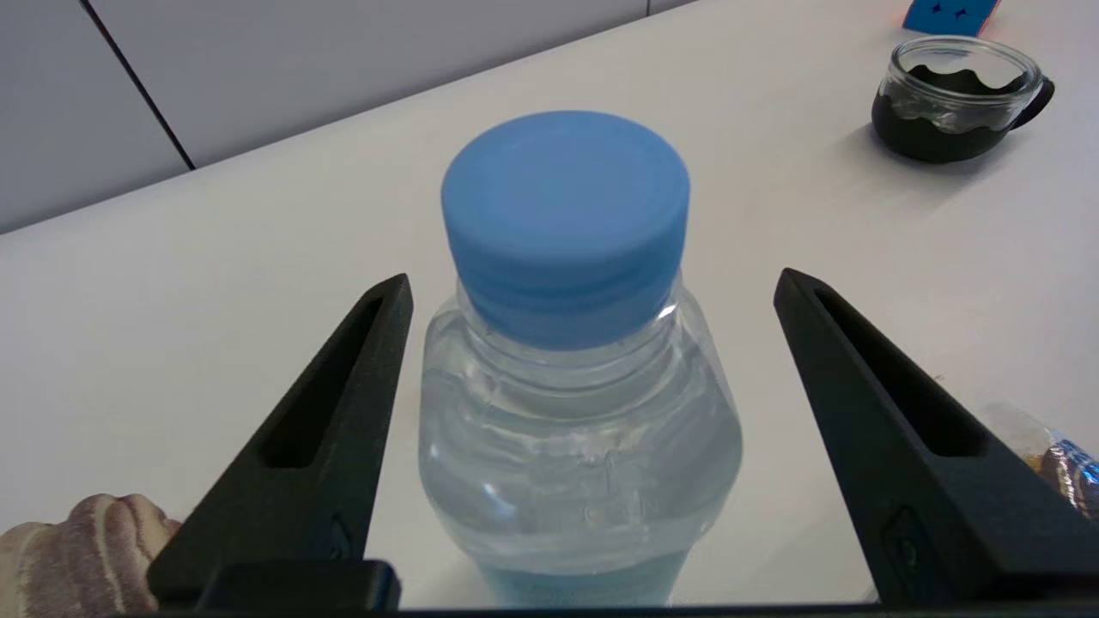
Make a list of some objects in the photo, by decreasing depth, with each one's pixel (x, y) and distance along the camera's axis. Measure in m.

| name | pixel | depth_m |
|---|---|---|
| glass cup | [938, 99] | 0.313 |
| shiny plastic snack wrapper | [1069, 469] | 0.187 |
| brown striped cloth | [94, 563] | 0.173 |

